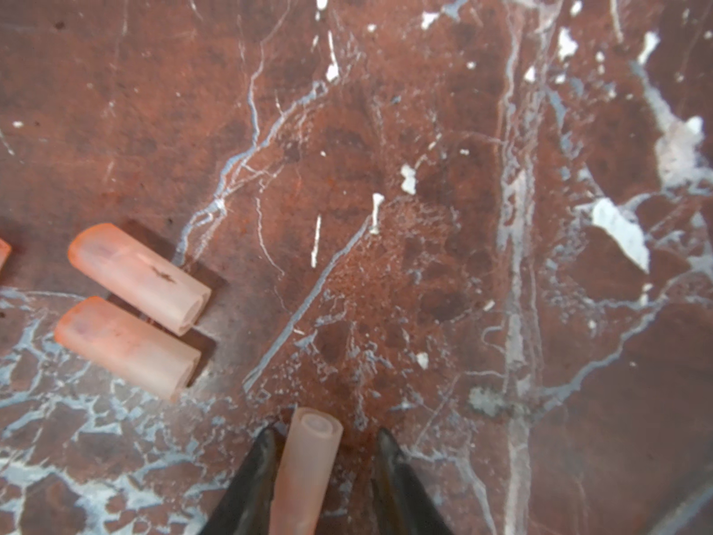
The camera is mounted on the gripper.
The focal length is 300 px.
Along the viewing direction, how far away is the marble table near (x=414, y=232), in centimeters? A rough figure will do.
It's about 10 cm away.

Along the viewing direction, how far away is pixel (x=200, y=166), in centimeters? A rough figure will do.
That's 9 cm.

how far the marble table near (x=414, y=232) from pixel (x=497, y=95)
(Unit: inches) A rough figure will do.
They're about 2 in apart.

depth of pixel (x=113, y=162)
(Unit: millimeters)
87 mm.

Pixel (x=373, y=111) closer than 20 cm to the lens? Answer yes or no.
Yes.

